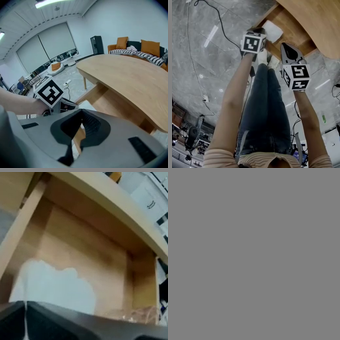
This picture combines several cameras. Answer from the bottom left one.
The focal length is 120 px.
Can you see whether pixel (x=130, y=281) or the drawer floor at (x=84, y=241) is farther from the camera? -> pixel (x=130, y=281)
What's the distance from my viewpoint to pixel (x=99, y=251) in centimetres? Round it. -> about 30 centimetres
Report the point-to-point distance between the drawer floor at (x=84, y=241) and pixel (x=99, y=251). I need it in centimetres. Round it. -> about 5 centimetres
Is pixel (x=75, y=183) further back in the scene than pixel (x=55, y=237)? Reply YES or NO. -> NO
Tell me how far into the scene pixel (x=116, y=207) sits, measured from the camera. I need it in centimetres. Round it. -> about 19 centimetres
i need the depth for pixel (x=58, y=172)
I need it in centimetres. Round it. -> about 14 centimetres
